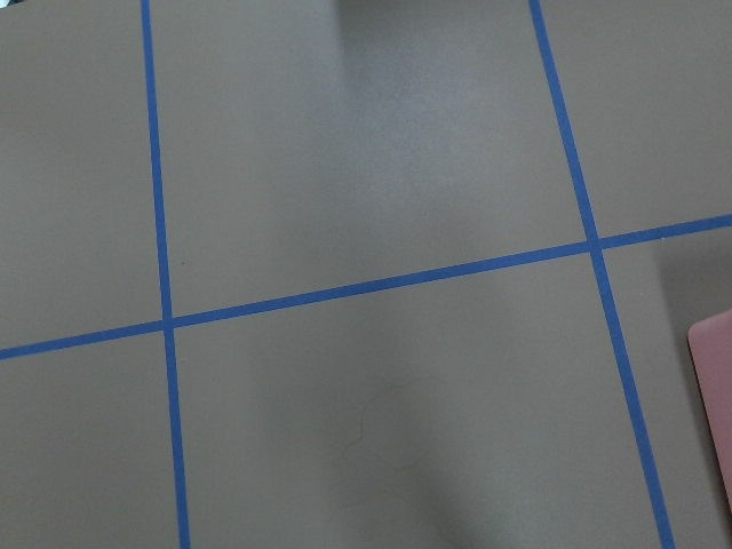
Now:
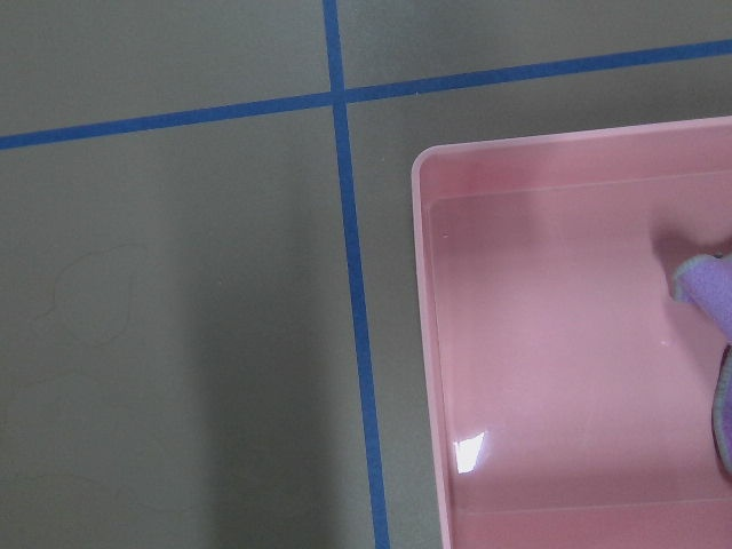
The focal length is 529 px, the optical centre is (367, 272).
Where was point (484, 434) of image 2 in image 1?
out of view
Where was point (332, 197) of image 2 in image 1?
[601, 328]
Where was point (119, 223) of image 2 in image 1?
[414, 361]
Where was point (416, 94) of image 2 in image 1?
[663, 238]
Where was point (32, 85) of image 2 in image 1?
[328, 250]
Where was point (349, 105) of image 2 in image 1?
[605, 251]
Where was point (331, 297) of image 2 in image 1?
[612, 417]
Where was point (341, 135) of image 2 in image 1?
[601, 276]
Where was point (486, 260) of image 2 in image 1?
out of view
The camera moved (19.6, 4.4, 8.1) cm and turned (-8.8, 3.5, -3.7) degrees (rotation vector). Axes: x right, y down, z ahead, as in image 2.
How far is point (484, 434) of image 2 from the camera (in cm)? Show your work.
Same point in image 1: out of view, so can't triangulate
Depth ≈ 36.8 cm
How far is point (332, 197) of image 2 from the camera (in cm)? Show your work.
Same point in image 1: (601, 328)
Lens distortion: small
Corrected for the turn = (601, 328) rotated by (8.8, -3.5, 3.7) degrees = (561, 260)
Disparity in x = 561 − 332 = 229 px
Pixels from centre = 561 − 367 = 194 px
Depth = (focal length × move right − pixels from centre × move ahead) / disparity = (529 × 19.6 − 194 × 8.1) / 229 = (10368.4 − 1571.4) / 229 = 8797 / 229 = 38.4 cm
